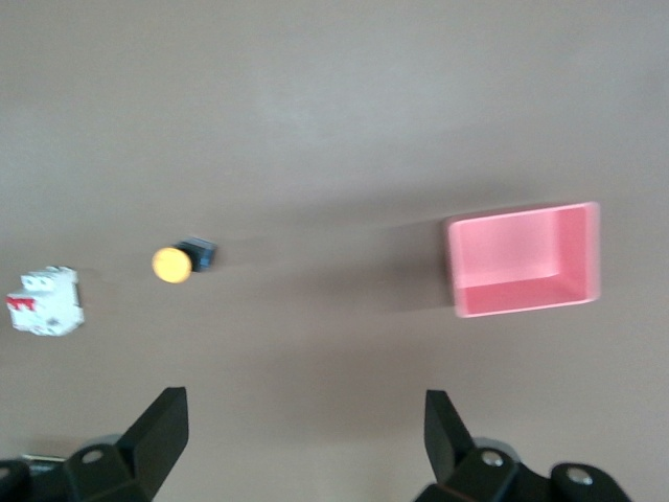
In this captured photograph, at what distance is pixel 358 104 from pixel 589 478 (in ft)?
1.419

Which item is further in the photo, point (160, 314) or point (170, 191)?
point (160, 314)

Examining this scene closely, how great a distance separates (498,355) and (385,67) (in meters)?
0.384

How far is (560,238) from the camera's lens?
0.477 meters

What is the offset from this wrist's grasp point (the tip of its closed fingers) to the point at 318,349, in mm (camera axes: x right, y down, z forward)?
(-14, 70, 376)

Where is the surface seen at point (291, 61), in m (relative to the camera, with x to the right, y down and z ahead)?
(-0.052, -0.217, 0.455)

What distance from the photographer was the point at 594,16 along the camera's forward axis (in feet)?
1.404

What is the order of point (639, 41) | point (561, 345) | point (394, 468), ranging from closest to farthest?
point (639, 41)
point (561, 345)
point (394, 468)

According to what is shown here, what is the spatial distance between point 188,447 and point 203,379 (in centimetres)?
11.8

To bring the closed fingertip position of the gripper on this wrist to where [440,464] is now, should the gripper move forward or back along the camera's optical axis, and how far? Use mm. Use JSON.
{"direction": "back", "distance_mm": 37}

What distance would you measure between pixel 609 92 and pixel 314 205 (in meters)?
0.356

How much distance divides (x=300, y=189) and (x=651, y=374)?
1.683 ft

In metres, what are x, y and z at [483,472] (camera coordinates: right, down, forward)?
(0.036, 0.054, 0.099)

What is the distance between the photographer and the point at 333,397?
0.556m

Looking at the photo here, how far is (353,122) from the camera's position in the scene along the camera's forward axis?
468mm

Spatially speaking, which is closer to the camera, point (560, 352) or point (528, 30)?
point (528, 30)

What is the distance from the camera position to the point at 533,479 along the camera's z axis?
0.340 feet

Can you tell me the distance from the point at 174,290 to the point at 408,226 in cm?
31.4

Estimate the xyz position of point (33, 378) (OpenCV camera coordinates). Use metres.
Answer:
(-0.436, 0.180, 0.576)

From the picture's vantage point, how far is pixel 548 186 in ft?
1.553

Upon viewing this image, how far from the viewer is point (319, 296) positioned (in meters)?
0.521

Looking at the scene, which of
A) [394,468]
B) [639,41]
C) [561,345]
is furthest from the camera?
[394,468]

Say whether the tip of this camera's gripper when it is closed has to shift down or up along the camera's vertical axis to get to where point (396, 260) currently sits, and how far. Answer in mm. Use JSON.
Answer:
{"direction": "up", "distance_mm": 49}

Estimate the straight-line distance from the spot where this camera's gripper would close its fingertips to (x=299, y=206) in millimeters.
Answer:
353

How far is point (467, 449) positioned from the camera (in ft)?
0.370

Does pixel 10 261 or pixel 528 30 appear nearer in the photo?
pixel 528 30

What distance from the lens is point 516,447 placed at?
559 mm
